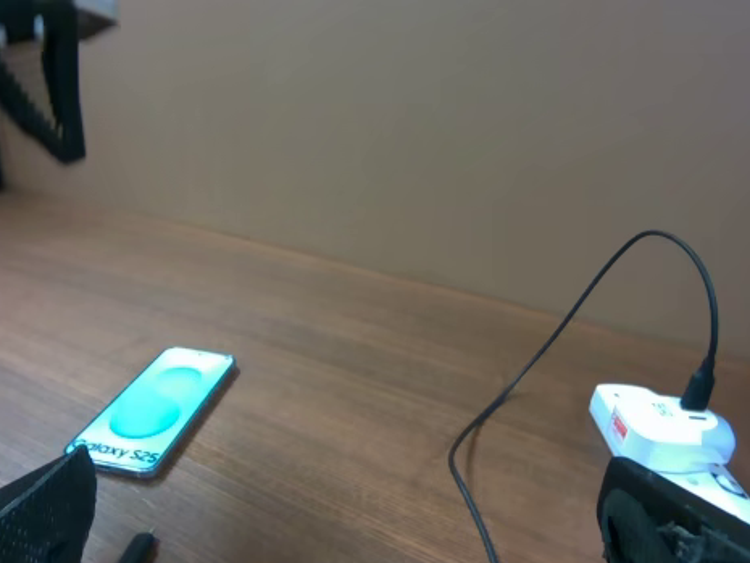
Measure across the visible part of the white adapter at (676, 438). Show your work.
Actual size ≈ 10.0 cm
Edge pixels: (591, 404), (728, 460)
Size in pixels = √((728 - 591)² + (460 - 404)²) = 148 px
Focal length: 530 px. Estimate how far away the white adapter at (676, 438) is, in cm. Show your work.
Distance = focal length · actual size / size in pixels = 530 · 10.0 / 148 = 35.8 cm
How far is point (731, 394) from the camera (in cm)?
47.0
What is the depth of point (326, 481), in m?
0.348
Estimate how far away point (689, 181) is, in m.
0.499
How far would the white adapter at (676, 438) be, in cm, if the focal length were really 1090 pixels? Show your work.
Distance = focal length · actual size / size in pixels = 1090 · 10.0 / 148 = 73.6 cm
